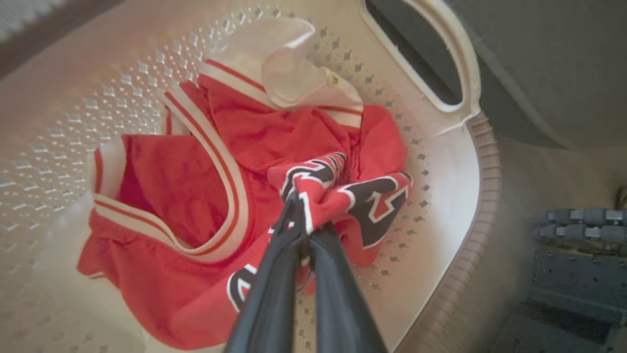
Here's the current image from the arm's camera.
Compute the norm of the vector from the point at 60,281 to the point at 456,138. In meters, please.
Roughly 0.285 m.
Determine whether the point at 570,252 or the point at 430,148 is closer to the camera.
Closer: the point at 430,148
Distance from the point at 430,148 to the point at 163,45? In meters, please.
It's about 0.201 m.
